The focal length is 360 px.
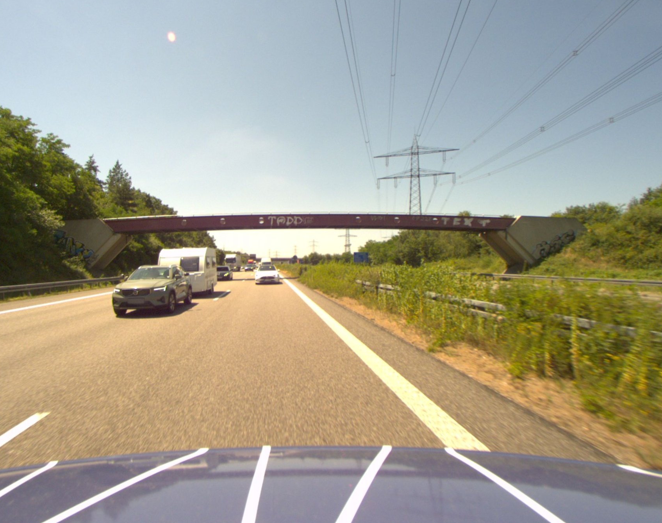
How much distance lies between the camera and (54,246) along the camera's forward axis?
3076 centimetres

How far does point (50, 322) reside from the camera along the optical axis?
9683mm

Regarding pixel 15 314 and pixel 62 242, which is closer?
pixel 15 314

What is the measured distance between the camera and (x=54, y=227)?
2559cm

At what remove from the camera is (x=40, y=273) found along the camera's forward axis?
2487 centimetres

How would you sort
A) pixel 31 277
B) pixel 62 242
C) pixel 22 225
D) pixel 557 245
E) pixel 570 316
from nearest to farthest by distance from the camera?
pixel 570 316 < pixel 22 225 < pixel 31 277 < pixel 62 242 < pixel 557 245

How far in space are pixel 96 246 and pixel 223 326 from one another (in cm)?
3191

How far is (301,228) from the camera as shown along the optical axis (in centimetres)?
3978

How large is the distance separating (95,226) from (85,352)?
1306 inches

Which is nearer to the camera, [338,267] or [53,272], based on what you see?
[338,267]

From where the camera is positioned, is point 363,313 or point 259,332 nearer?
point 259,332

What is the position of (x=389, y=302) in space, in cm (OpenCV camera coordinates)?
(155, 117, 1061)

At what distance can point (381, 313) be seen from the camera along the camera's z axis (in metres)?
11.2

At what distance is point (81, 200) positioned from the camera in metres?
37.3

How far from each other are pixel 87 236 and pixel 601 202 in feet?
285

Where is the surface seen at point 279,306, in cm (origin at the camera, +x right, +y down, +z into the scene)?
(-208, 172, 1355)

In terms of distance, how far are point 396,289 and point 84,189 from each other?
142ft

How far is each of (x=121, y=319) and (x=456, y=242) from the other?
68.0 meters

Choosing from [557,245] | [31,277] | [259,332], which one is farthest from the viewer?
[557,245]

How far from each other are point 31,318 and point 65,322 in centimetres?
204

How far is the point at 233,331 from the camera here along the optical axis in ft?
27.8

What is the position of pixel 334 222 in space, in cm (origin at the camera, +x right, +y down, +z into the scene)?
(3, -407, 3760)

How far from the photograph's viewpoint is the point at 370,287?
1335 centimetres
